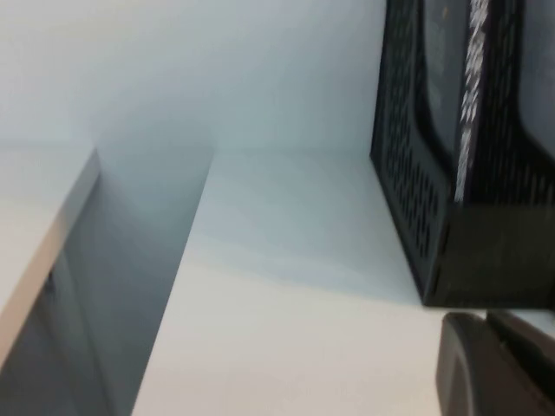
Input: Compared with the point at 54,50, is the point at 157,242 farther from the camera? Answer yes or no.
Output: yes
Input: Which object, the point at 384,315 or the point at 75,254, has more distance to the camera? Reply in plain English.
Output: The point at 75,254 is deeper.
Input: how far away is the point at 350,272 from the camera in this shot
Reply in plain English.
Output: The point at 350,272 sits about 42.7 cm away.
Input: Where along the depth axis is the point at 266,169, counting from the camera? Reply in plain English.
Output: It's roughly 57.8 cm from the lens.
